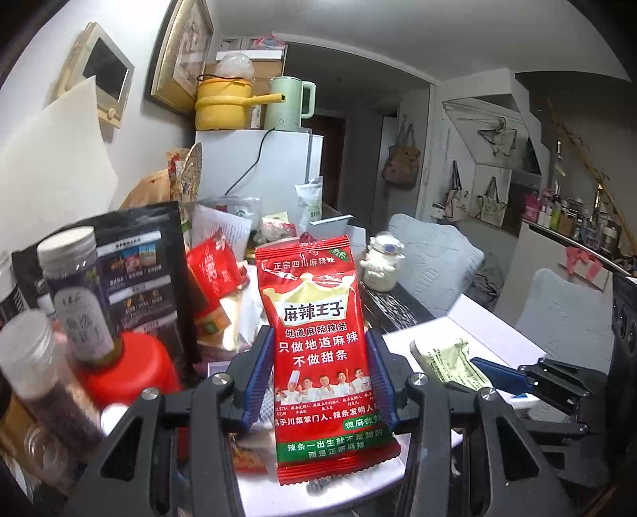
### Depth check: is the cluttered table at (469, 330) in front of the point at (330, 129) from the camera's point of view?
Yes.

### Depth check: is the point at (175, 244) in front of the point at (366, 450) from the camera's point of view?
No.

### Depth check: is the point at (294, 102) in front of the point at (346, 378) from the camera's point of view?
No.

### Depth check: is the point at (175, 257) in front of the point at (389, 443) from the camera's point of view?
No.

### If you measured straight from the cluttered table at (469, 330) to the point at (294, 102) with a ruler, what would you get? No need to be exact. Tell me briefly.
approx 97 centimeters

